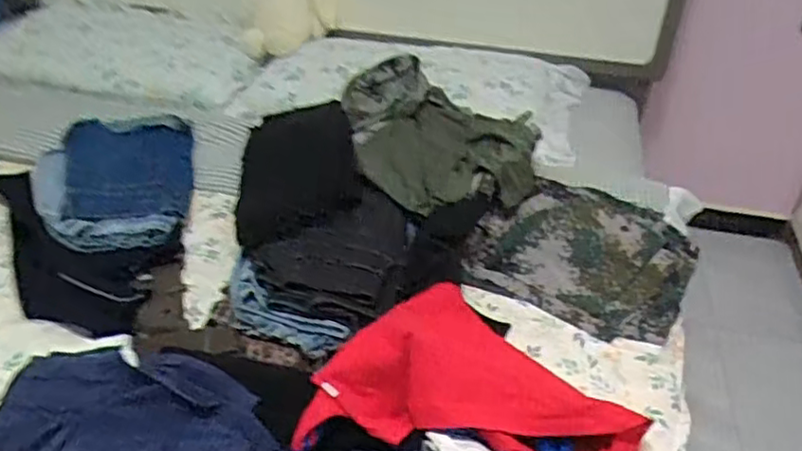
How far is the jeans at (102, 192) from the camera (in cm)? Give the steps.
Endpoints: (31, 182), (193, 182)
True span ≈ 29.8 cm
Span in pixels = 193 − 31 = 162 px
Focal length ≈ 670 px
Depth = focal length × true span / span in pixels = 670 × 29.8 / 162 = 123.2 cm
